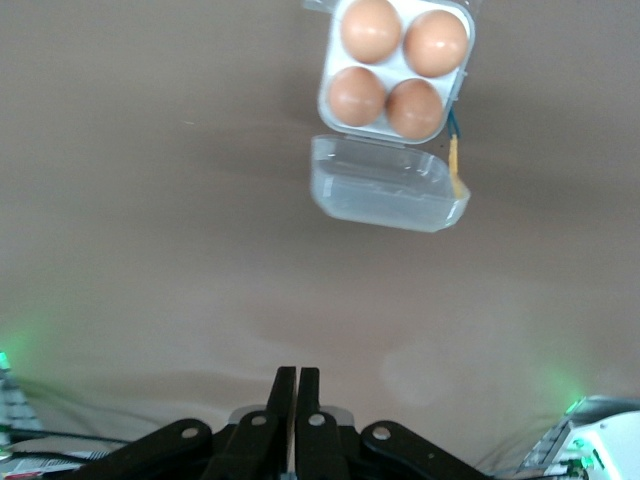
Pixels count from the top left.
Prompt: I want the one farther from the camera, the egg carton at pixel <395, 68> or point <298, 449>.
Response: the egg carton at pixel <395, 68>

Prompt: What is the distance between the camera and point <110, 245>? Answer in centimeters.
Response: about 40.6 centimeters

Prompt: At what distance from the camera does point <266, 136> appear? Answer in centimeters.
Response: about 34.3 centimeters

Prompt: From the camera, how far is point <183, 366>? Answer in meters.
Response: about 0.532 meters

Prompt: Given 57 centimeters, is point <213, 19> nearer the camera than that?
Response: yes

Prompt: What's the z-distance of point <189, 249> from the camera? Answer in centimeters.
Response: about 41.3 centimeters

